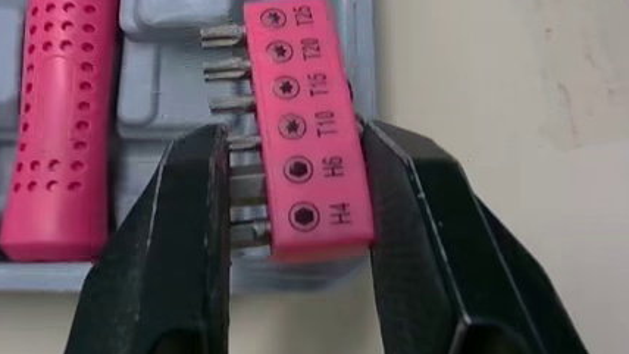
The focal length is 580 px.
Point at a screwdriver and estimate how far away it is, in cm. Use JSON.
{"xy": [55, 219], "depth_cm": 11.8}
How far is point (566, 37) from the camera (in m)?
0.135
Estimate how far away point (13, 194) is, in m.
0.120
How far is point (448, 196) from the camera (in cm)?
6.9
